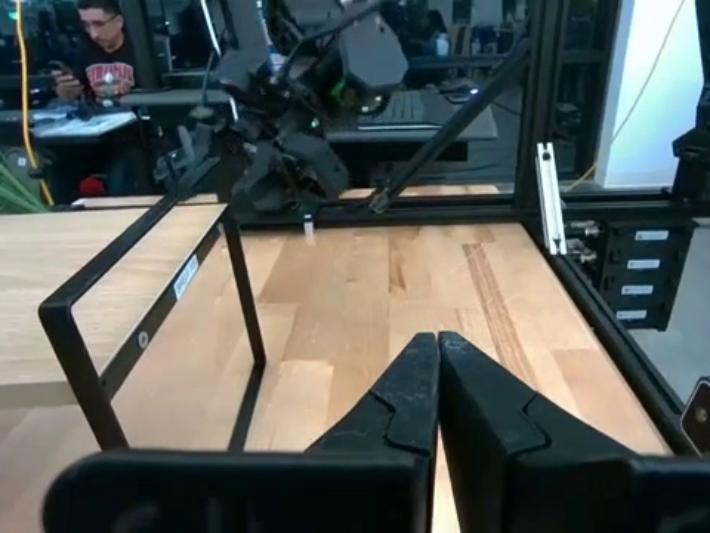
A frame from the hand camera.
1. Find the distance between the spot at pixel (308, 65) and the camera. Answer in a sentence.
Seen from the camera, the spot at pixel (308, 65) lies at a depth of 17.6 in.
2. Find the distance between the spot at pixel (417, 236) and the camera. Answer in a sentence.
Seen from the camera, the spot at pixel (417, 236) lies at a depth of 25.8 in.
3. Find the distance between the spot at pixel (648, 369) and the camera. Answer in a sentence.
Seen from the camera, the spot at pixel (648, 369) lies at a depth of 14.9 in.
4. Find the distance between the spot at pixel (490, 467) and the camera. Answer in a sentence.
Seen from the camera, the spot at pixel (490, 467) lies at a depth of 2.6 in.
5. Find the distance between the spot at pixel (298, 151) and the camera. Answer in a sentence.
Seen from the camera, the spot at pixel (298, 151) lies at a depth of 16.5 in.
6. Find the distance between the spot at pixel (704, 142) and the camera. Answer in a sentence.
Seen from the camera, the spot at pixel (704, 142) lies at a depth of 24.6 in.
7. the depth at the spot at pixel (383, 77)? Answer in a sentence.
The camera sees the spot at pixel (383, 77) at a depth of 16.8 in.
